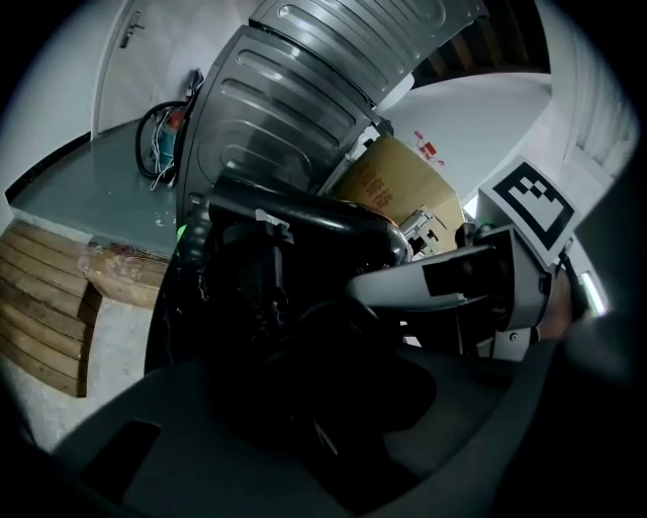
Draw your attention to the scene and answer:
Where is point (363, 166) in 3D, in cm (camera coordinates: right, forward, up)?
(21.5, 72.1, 48.5)

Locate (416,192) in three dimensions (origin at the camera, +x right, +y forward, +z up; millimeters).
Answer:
(342, 485, 241)

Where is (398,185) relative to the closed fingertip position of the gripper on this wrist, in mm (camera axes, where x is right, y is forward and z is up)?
(295, 429, 343)

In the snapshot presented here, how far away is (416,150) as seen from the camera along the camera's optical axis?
533mm

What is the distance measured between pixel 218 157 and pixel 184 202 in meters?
0.247

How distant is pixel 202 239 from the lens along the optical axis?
0.118 meters

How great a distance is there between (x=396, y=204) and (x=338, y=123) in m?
0.353

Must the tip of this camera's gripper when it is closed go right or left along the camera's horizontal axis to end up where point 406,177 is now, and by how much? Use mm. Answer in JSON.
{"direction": "right", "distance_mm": 323}

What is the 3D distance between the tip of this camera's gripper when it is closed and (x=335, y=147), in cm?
56.0

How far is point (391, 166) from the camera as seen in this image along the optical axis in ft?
1.902

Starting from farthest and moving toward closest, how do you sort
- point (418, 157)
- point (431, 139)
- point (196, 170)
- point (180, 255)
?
point (431, 139)
point (418, 157)
point (196, 170)
point (180, 255)

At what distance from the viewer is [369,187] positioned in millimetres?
656

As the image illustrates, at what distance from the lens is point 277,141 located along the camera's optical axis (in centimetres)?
39.9

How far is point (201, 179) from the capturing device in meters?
0.419

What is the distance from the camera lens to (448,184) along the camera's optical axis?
39.9cm

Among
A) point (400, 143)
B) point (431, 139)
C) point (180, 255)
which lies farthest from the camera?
point (431, 139)

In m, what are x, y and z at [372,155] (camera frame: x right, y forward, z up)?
(0.259, 0.686, 0.536)

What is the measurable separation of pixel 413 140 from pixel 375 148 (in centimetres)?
20.0

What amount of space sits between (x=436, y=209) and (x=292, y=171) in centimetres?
51.8

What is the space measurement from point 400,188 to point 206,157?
0.699 meters

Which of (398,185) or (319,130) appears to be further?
(398,185)

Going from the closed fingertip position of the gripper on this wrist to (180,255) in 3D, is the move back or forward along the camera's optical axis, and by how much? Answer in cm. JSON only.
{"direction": "back", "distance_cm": 1.9}

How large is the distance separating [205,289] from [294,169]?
523mm

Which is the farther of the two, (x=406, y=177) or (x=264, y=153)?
(x=406, y=177)

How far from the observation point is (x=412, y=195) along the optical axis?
0.492 metres

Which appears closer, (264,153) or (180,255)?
(180,255)

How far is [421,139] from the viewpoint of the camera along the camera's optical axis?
54.3 cm
